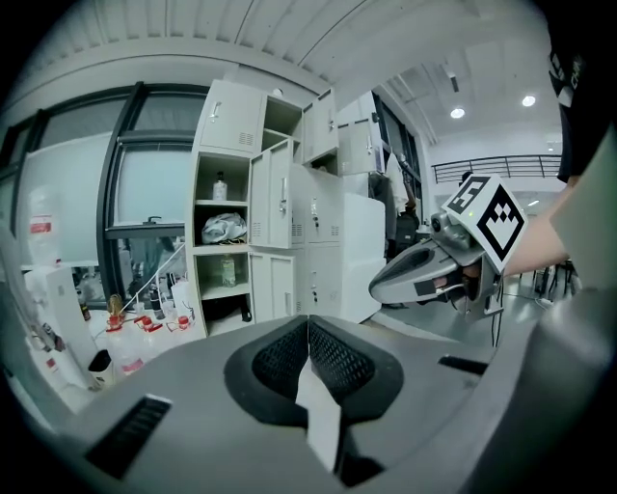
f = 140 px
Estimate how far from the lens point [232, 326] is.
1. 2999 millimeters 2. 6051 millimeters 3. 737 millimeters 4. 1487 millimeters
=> 3
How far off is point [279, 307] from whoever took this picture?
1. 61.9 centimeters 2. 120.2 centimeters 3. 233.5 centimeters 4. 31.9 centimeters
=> 1
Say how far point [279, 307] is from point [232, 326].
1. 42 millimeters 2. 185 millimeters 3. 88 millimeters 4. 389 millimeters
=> 4
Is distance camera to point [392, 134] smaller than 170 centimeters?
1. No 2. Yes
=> 1
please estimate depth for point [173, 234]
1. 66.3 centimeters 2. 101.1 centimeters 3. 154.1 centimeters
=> 2
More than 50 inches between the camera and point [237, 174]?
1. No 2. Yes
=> 1
